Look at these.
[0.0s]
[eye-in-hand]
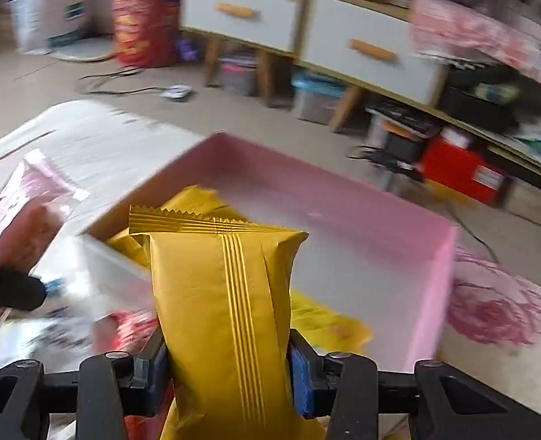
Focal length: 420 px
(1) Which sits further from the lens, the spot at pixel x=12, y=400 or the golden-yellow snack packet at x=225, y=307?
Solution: The golden-yellow snack packet at x=225, y=307.
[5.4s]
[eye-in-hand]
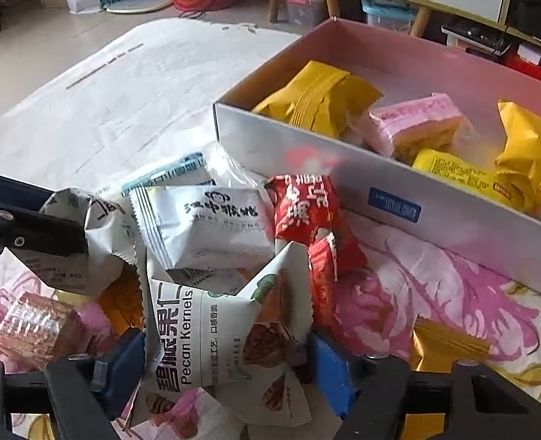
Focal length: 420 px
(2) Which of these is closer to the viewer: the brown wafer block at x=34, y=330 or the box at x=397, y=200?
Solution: The brown wafer block.
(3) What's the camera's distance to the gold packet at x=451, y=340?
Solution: 0.186 meters.
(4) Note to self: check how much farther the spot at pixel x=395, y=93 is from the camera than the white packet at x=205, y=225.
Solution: 0.151 meters.
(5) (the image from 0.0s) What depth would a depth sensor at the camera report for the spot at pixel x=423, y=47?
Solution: 0.937 meters.
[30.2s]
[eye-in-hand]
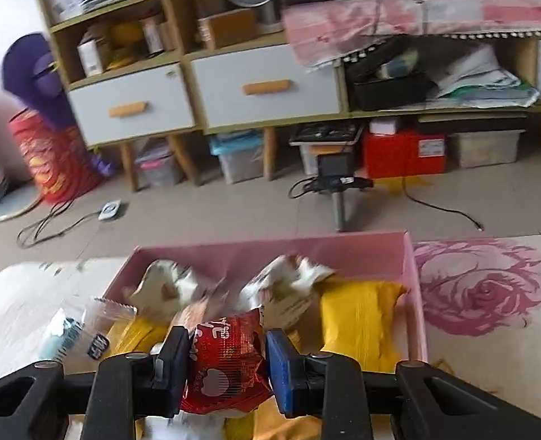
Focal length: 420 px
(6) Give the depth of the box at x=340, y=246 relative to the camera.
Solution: 0.344 meters.
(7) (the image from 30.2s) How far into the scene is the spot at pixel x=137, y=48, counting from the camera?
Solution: 1.164 meters.
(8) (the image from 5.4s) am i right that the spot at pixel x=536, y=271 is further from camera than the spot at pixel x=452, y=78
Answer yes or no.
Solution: No.
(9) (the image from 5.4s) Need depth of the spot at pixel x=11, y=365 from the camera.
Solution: 0.181 meters.
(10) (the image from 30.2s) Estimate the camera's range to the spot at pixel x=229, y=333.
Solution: 0.130 meters.
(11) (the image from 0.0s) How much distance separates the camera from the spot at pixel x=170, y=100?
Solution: 1.226 meters.
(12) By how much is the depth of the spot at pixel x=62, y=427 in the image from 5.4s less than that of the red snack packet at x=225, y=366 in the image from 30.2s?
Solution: 0.062 meters.
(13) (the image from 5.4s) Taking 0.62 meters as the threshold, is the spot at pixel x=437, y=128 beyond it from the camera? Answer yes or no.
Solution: No.
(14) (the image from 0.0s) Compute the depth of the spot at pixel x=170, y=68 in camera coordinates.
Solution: 1.407 meters.
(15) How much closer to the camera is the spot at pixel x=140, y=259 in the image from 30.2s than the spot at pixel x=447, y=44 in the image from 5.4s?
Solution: 0.660 meters.
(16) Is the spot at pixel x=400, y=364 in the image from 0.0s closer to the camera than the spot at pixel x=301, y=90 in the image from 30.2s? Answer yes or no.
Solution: Yes.
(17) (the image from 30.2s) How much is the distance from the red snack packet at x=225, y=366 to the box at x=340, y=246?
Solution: 0.235 meters.
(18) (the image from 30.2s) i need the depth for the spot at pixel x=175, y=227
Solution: 1.111 meters.
